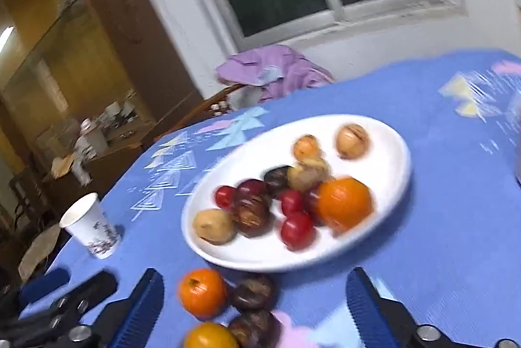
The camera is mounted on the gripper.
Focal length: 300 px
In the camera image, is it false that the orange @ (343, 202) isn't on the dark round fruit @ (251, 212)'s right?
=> yes
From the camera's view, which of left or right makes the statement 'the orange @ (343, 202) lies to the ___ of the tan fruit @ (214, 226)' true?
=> right
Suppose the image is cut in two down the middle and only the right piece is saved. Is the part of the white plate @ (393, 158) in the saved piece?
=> yes
